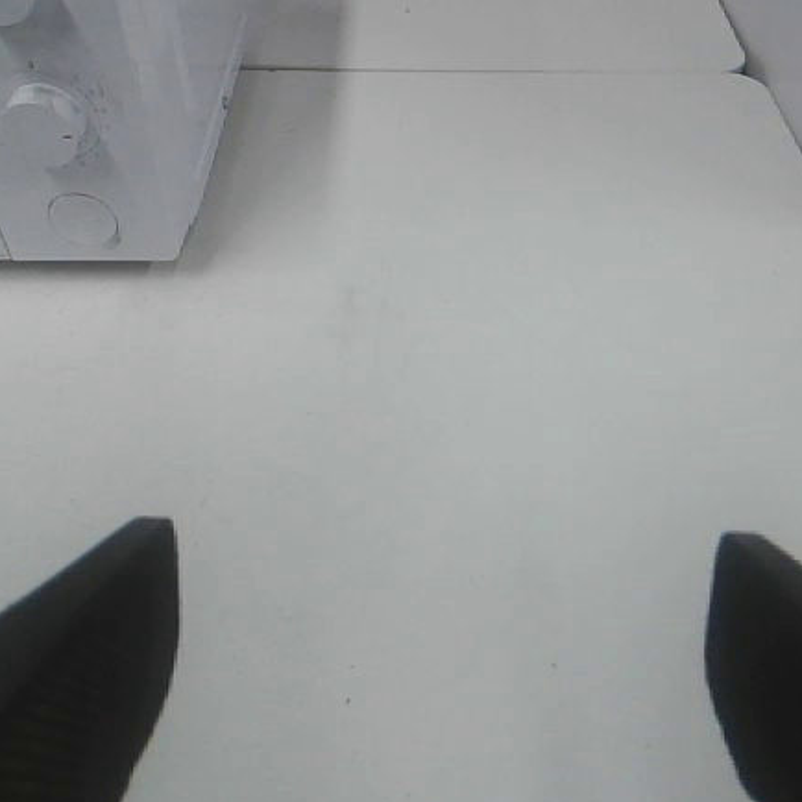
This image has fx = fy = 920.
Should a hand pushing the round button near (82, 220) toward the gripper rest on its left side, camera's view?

Yes

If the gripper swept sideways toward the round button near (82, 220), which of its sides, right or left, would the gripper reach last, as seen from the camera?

Left

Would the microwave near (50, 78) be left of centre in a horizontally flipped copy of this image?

No

